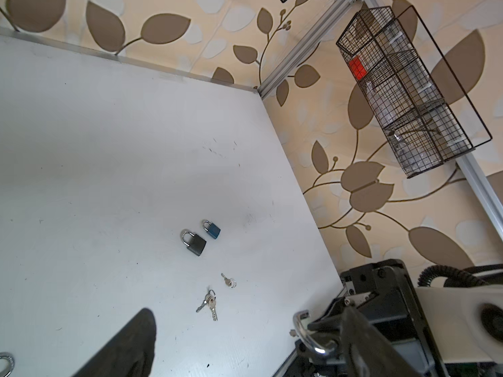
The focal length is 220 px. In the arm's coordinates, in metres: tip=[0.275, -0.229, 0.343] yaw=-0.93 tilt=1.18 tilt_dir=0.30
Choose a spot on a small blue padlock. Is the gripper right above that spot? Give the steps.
Small blue padlock: pixel (213, 230)
Spot straight below the gripper: (94, 345)
Error right in the image ~ 0.156 m
Error up in the image ~ 0.198 m
Image right, in the arm's axes = (cos(yaw), sin(yaw)) = (cos(-0.93), sin(-0.93)) = (0.598, -0.802)
Image up, in the arm's axes = (-sin(yaw), cos(yaw)) = (0.802, 0.598)
Move = error right * image right + error up * image up = 0.156 * (0.598, -0.802) + 0.198 * (0.802, 0.598) = (0.252, -0.007) m
Goal = tip + move = (0.275, -0.229) + (0.252, -0.007) = (0.527, -0.236) m
Length of the move = sqrt(0.252**2 + (-0.007)**2) = 0.252 m
Lined up (within 0.02 m)? 0.252 >= 0.02, so no
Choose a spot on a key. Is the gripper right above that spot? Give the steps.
Key: pixel (211, 300)
Spot straight below the gripper: (94, 345)
Error right in the image ~ 0.172 m
Error up in the image ~ 0.071 m
Image right, in the arm's axes = (cos(yaw), sin(yaw)) = (cos(-0.93), sin(-0.93)) = (0.598, -0.802)
Image up, in the arm's axes = (-sin(yaw), cos(yaw)) = (0.802, 0.598)
Move = error right * image right + error up * image up = 0.172 * (0.598, -0.802) + 0.071 * (0.802, 0.598) = (0.160, -0.095) m
Goal = tip + move = (0.275, -0.229) + (0.160, -0.095) = (0.435, -0.324) m
Length of the move = sqrt(0.160**2 + (-0.095)**2) = 0.186 m
Lined up (within 0.02 m)? 0.186 >= 0.02, so no
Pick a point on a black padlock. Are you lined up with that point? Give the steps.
Black padlock: pixel (195, 245)
Spot straight below the gripper: (94, 345)
Error right in the image ~ 0.120 m
Error up in the image ~ 0.158 m
Image right, in the arm's axes = (cos(yaw), sin(yaw)) = (cos(-0.93), sin(-0.93)) = (0.598, -0.802)
Image up, in the arm's axes = (-sin(yaw), cos(yaw)) = (0.802, 0.598)
Move = error right * image right + error up * image up = 0.120 * (0.598, -0.802) + 0.158 * (0.802, 0.598) = (0.198, -0.002) m
Goal = tip + move = (0.275, -0.229) + (0.198, -0.002) = (0.473, -0.231) m
Length of the move = sqrt(0.198**2 + (-0.002)**2) = 0.198 m
Lined up (within 0.02 m)? 0.198 >= 0.02, so no
